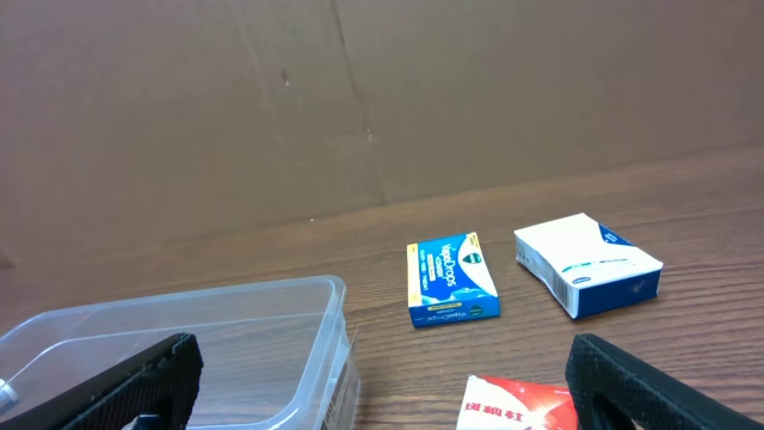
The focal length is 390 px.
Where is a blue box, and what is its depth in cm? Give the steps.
Position in the image: (451, 288)
Opposite edges: (409, 285), (488, 273)
Span in the image = √((488 − 409)² + (285 − 273)²) = 80 px
Physical span ≈ 7.7 cm
Depth = focal length × physical span ÷ span in the image = 390 × 7.7 ÷ 80 = 37.5 cm
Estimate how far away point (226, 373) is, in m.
0.364
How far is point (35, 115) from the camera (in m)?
0.649
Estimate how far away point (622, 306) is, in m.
0.330
